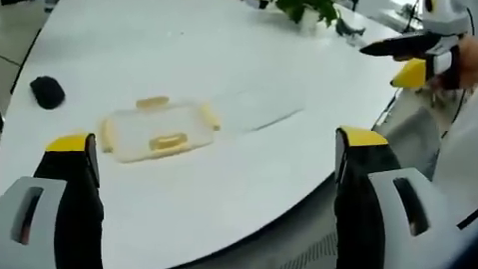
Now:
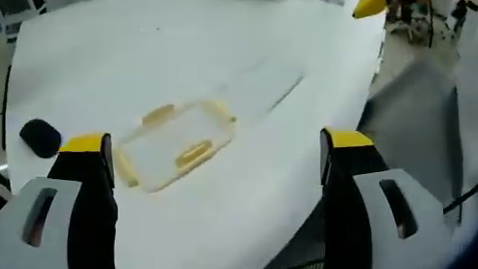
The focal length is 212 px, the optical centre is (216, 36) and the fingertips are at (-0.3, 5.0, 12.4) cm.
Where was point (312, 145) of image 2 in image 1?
[290, 169]
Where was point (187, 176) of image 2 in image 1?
[159, 160]
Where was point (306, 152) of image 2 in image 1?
[282, 174]
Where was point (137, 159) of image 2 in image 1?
[119, 132]
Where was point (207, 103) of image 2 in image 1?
[198, 107]
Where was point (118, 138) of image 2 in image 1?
[111, 111]
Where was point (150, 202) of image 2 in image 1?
[119, 170]
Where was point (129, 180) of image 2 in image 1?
[105, 147]
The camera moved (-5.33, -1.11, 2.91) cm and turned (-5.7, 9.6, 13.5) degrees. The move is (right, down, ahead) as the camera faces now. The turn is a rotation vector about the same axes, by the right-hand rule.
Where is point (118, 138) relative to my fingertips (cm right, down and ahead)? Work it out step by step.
Same point in image 1: (111, 111)
Lens distortion: too large to triangulate
Depth ≈ 29.3 cm
Right of the camera ≈ -16.2 cm
Down from the camera ≈ 16.8 cm
From the fingertips = (right, down, depth) − fingertips = (-16.2, 16.8, 29.3) − (-0.3, 5.0, 12.4) = (-15.9, 11.8, 16.9) cm
If I closed now, would that point be between the fingertips? no
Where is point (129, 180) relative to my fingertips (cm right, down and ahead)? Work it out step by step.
Same point in image 1: (105, 147)
Lens distortion: too large to triangulate
Depth ≈ 22.8 cm
Right of the camera ≈ -12.3 cm
Down from the camera ≈ 20.2 cm
From the fingertips = (right, down, depth) − fingertips = (-12.3, 20.2, 22.8) − (-0.3, 5.0, 12.4) = (-12.0, 15.2, 10.4) cm
If I closed now, would that point be between the fingertips? no
